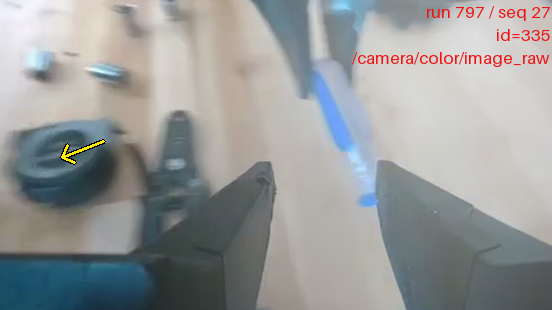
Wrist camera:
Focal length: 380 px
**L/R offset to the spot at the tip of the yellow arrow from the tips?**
16.2 centimetres left

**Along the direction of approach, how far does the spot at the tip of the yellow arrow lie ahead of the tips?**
about 12.2 centimetres

